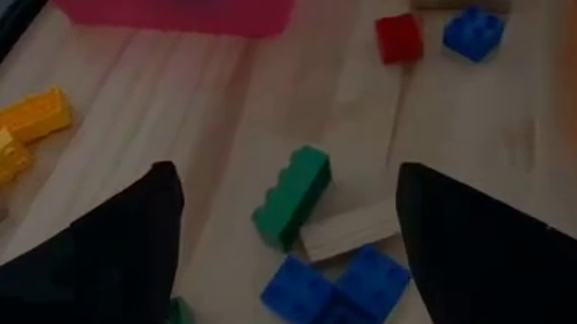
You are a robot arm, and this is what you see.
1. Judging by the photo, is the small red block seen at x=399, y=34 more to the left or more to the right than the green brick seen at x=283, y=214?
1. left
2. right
2. right
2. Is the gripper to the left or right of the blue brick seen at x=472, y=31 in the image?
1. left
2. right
1. left
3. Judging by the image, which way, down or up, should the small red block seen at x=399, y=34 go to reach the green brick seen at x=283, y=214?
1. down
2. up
1. down
